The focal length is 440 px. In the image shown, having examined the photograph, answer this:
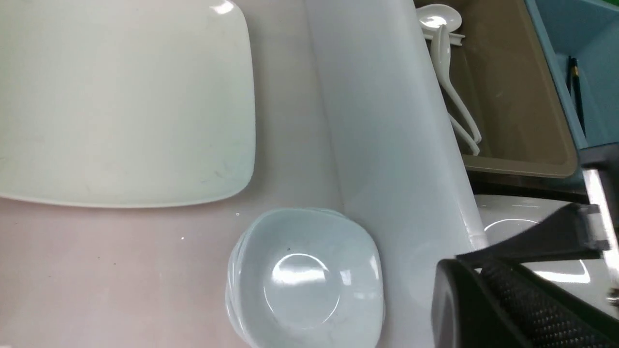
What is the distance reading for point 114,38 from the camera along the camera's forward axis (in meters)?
0.427

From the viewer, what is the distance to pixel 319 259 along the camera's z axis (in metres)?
0.396

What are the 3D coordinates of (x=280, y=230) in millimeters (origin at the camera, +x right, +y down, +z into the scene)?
(-27, 44, 378)

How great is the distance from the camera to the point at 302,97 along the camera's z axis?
486mm

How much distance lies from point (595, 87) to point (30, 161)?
0.764 metres

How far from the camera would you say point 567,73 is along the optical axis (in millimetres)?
703

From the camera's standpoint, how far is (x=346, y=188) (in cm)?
44.9

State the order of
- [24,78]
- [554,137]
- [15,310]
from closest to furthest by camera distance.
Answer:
[15,310], [24,78], [554,137]

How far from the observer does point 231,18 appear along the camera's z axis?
1.546 ft

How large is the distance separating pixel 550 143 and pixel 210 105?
1.245 feet

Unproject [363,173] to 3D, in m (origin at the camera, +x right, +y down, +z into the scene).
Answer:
(0.051, -0.006, 0.421)

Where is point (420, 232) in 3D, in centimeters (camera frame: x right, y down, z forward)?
(8.7, 4.2, 34.8)

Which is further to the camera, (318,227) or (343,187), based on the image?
(343,187)

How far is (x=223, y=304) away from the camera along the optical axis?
368 millimetres

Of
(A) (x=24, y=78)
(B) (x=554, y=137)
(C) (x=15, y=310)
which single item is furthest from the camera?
(B) (x=554, y=137)

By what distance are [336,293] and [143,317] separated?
0.160 metres

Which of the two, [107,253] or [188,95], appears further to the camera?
[188,95]

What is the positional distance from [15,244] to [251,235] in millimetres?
177

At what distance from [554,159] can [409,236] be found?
0.241 metres

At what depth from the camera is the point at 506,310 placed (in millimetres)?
100

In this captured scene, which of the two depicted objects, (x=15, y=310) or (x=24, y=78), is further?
(x=24, y=78)

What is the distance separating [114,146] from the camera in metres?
0.386

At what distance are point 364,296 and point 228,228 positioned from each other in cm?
13.5
